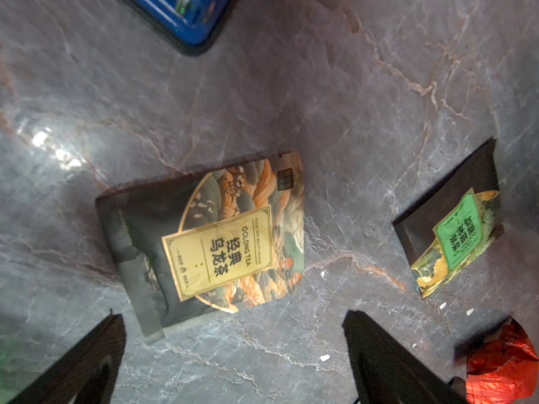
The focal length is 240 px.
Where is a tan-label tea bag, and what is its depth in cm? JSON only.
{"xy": [211, 239], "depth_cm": 10.9}
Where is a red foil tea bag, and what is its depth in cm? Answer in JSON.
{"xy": [502, 365], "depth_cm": 22.2}
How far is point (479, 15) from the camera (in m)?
0.113
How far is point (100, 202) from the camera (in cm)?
9.4
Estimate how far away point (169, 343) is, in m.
0.133
